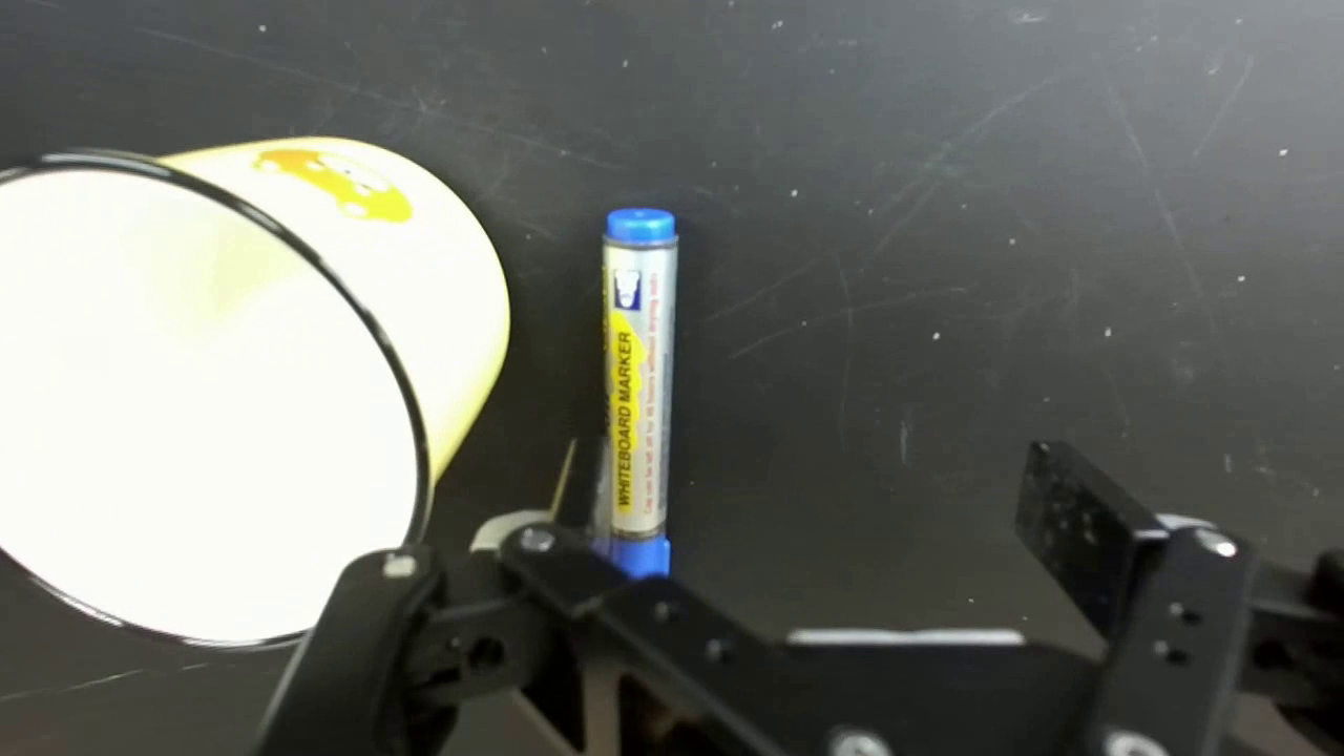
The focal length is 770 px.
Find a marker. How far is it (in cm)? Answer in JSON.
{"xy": [642, 229], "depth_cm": 18.6}
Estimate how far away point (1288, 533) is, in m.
0.23
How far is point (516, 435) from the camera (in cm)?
23.0
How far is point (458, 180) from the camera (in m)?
0.20
